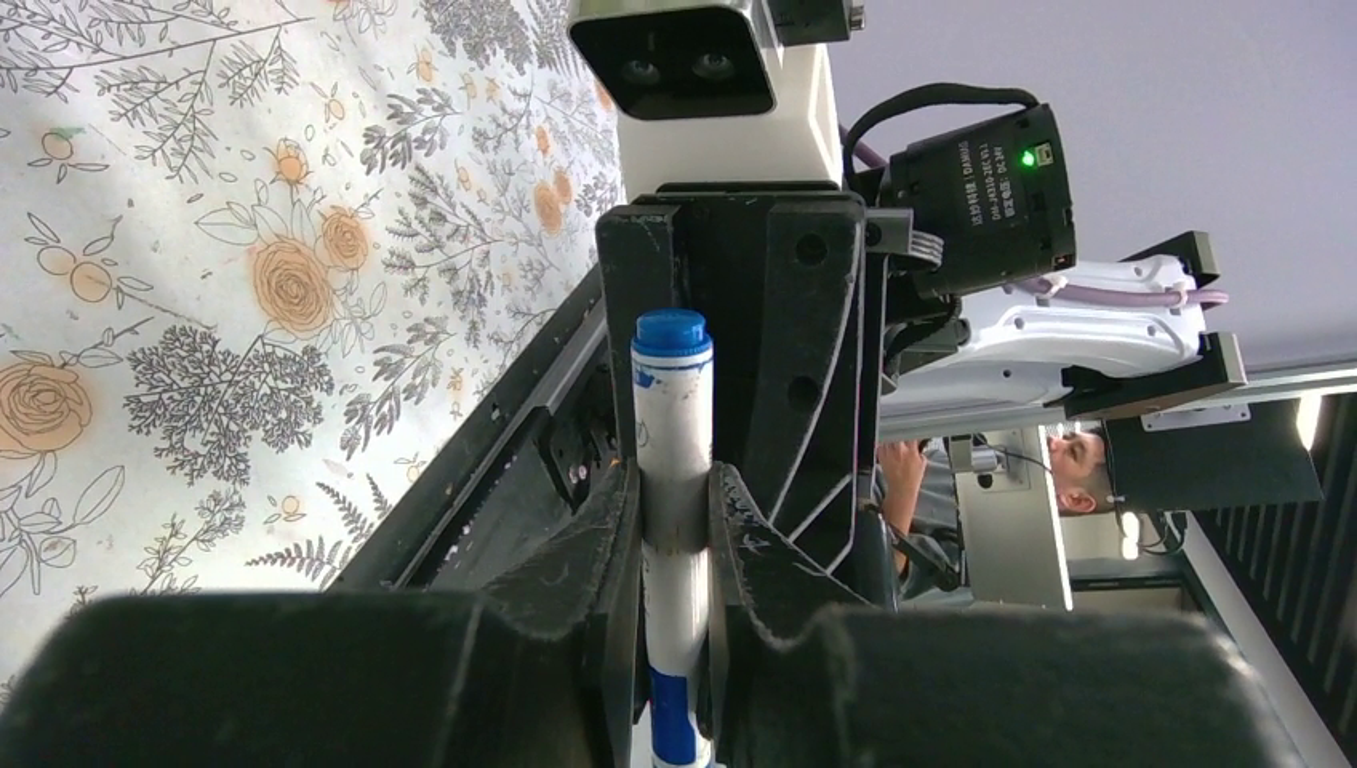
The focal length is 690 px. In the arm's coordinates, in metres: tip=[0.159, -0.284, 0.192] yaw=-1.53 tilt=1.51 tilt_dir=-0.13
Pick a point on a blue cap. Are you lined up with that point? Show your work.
Blue cap: at (671, 328)
Going straight down, the gripper lands at: (99, 555)
Offset right in the image ≈ -0.036 m (measured parallel to the ground, though from here the point appears right of the landing spot)
Offset up in the image ≈ 0.012 m
Image right, in the arm's axes = (cos(yaw), sin(yaw)) = (cos(-1.53), sin(-1.53)) = (0.041, -0.999)
Image up, in the arm's axes = (-sin(yaw), cos(yaw)) = (0.999, 0.041)
Move = offset right × image right + offset up × image up = -0.036 × (0.041, -0.999) + 0.012 × (0.999, 0.041) = (0.011, 0.036) m
Target = tip + move = (0.159, -0.284) + (0.011, 0.036) = (0.170, -0.248) m
Distance to move = √(0.011² + 0.036²) = 0.038 m
Lined up (within 0.02 m)? 0.038 ≥ 0.02, so no
